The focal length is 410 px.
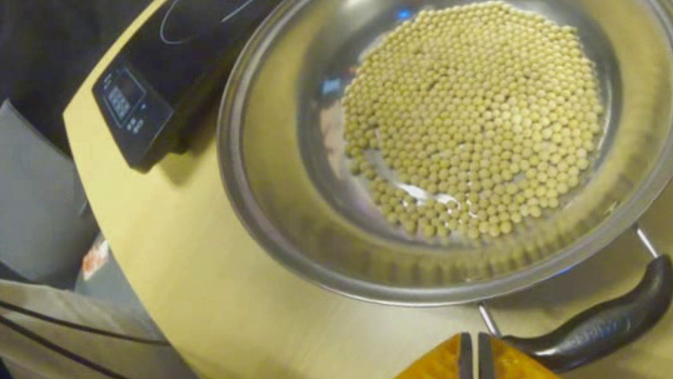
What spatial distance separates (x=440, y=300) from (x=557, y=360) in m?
0.051

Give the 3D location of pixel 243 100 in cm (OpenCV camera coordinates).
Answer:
(-5.7, -5.7, 22.8)

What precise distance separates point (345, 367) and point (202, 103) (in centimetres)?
23.9

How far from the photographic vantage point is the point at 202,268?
28.6 centimetres

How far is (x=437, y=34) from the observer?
23.6cm

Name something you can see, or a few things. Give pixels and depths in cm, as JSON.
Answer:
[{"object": "induction cooktop", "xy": [199, 33], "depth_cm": 32.2}, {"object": "pot", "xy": [298, 96], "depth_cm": 25.1}]

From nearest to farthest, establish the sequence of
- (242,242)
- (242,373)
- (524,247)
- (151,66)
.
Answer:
(524,247), (242,373), (242,242), (151,66)

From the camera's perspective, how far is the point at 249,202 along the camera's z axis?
200 millimetres

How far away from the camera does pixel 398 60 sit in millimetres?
243

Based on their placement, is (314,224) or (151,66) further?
(151,66)

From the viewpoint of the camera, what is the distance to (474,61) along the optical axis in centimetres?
22.1

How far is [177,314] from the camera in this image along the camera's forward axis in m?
0.284

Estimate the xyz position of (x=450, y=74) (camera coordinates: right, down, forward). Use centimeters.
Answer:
(6.6, -7.9, 22.5)

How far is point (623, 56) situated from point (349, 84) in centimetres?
16.8

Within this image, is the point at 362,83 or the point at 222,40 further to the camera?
the point at 222,40

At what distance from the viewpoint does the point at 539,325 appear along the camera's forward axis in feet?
0.554

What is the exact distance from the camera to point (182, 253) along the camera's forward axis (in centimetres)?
30.3

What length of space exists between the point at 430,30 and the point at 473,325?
0.204m
